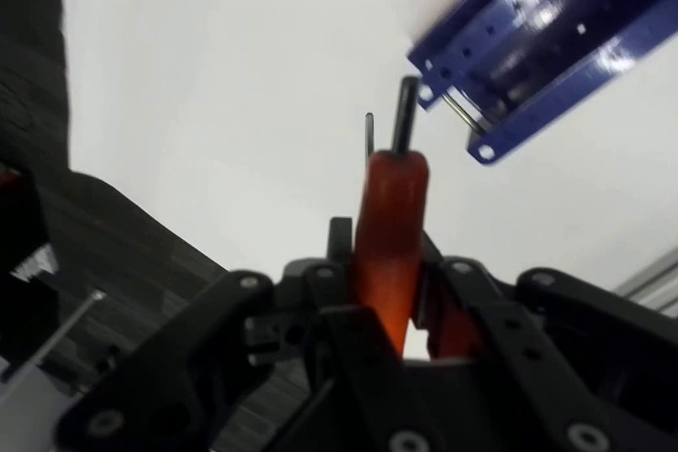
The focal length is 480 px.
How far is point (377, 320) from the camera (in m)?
0.100
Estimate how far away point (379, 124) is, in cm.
50.1
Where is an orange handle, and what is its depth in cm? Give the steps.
Location: (390, 221)
Edge pixels: (355, 247), (421, 253)
Size in pixels = √((421 - 355)² + (253 - 247)²) = 66 px
Real size ≈ 1.9 cm
Depth = focal length × real size / size in pixels = 480 × 1.9 / 66 = 13.8 cm
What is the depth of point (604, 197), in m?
0.444
